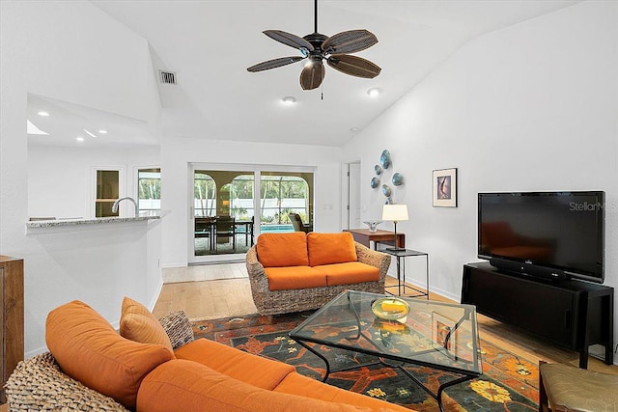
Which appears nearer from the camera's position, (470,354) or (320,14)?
(470,354)

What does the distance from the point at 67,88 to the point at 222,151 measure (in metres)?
3.81

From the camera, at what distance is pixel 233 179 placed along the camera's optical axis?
682 centimetres

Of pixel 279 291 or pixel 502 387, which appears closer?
pixel 502 387

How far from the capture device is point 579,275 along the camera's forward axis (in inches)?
109

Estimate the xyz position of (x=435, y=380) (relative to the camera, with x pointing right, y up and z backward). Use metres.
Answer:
(0.88, -1.21, -2.31)

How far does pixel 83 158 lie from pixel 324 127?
427 cm

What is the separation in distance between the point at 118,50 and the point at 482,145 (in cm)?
401

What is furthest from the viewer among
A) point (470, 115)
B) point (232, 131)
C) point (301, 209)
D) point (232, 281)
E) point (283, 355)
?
point (301, 209)

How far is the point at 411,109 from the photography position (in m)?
4.99

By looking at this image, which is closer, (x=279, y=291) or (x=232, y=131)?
(x=279, y=291)

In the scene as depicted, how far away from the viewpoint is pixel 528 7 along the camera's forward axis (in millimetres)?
3074

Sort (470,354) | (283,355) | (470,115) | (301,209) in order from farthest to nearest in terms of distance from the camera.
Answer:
(301,209) > (470,115) > (283,355) > (470,354)

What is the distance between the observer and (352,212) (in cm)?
736

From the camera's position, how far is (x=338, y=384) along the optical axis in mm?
2236

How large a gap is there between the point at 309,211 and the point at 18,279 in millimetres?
5651

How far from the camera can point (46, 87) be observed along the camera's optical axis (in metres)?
2.66

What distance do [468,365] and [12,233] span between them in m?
3.09

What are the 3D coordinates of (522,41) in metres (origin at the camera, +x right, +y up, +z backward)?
(2.14, 1.65, -3.35)

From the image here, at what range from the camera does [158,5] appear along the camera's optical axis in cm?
312

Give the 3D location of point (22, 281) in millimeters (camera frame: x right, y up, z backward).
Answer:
(-1799, -473, -2100)

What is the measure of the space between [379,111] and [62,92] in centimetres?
439

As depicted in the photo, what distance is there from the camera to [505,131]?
11.6ft
